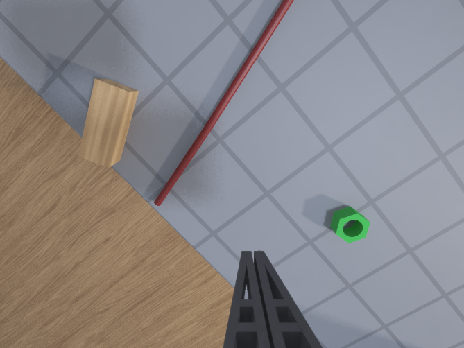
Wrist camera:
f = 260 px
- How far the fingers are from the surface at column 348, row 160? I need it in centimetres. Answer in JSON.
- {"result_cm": 10.2}
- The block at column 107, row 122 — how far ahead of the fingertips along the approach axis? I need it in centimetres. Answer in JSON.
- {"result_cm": 6.2}
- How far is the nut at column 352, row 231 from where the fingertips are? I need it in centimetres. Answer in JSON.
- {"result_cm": 10.7}
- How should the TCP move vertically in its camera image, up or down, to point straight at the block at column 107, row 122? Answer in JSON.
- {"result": "up"}
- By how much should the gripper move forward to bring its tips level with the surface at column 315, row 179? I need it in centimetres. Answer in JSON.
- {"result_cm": 7.4}
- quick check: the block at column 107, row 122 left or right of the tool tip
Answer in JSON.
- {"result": "left"}
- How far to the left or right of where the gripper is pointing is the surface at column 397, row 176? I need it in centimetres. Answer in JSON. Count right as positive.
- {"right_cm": 10.1}
